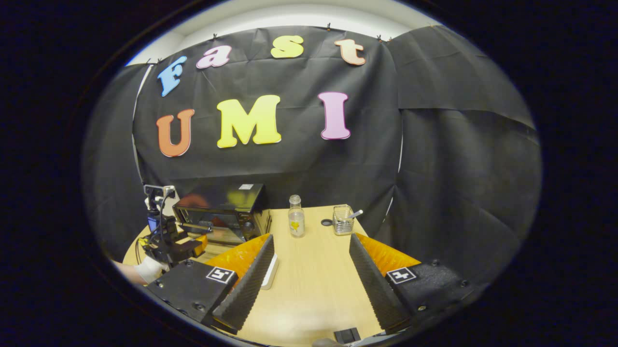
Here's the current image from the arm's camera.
How far from the round wooden table at pixel (314,289) is the oven at pixel (219,212)?
The direct distance between the oven at pixel (219,212) and the round wooden table at pixel (314,289) works out to 37.5 cm.
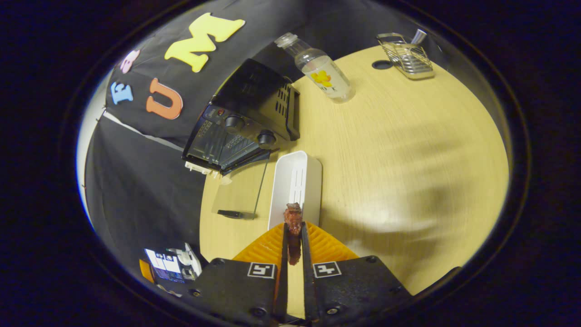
How far from the tabletop at pixel (399,150) is the spot at pixel (334,252)?
The direct distance between the spot at pixel (334,252) and the tabletop at pixel (399,150) works out to 16.1 cm.
